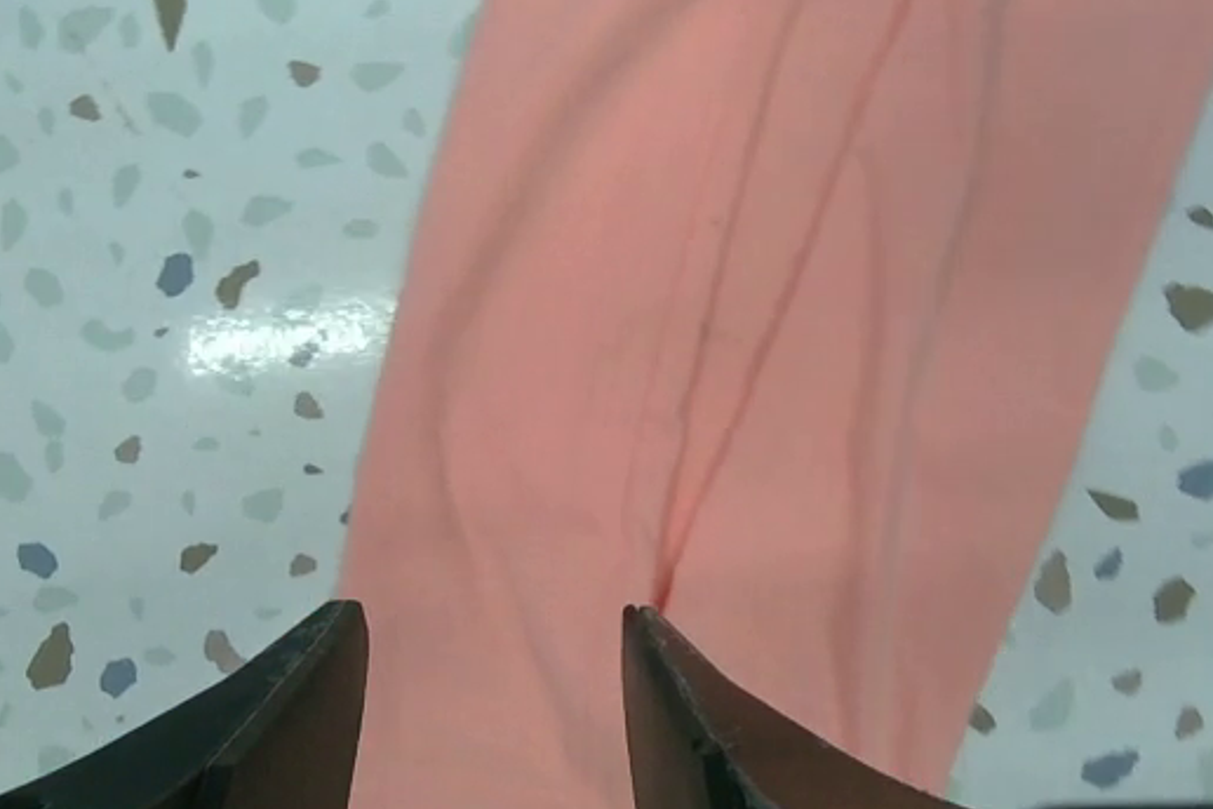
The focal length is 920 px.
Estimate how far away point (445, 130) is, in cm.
30.9
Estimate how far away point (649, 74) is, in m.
0.303
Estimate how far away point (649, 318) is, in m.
0.308
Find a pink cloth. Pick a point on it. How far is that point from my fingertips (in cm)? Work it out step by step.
Where the fingertips would meet: pixel (491, 625), depth ≈ 14.8 cm
Pink cloth: pixel (800, 182), depth ≈ 30.2 cm
Ahead = object depth - fingertip depth = 30.2 - 14.8 = 15.4 cm
Right of the fingertips ≈ 9.4 cm
Down from the fingertips ≈ -12.1 cm
Straight-line distance = √(ahead² + right² + down²) = √(15.4² + 9.4² + (-12.1)²) = 21.7 cm
